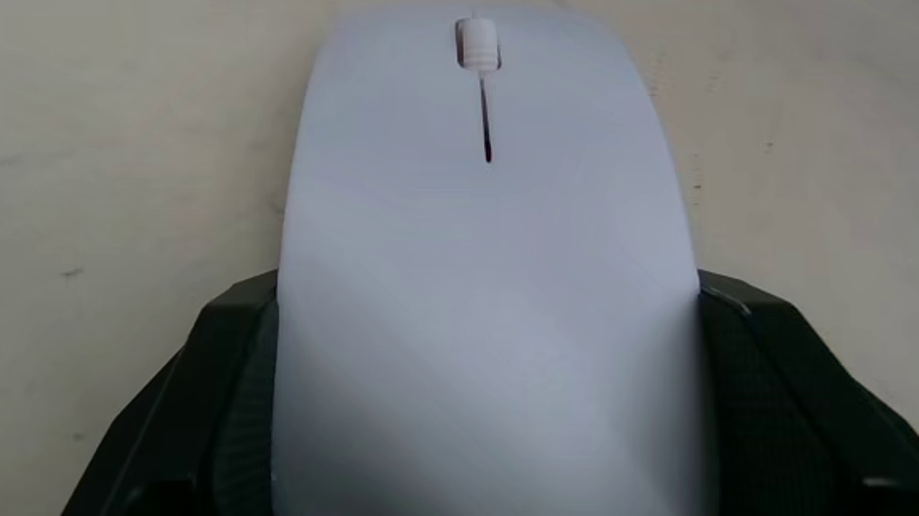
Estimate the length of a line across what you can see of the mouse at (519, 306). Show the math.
True size ≈ 5.4 cm
Edges: (279, 306), (695, 306)
Apparent size = 695 − 279 = 416 px
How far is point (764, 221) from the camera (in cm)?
10.7
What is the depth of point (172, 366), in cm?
7.2
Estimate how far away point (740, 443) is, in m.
0.072
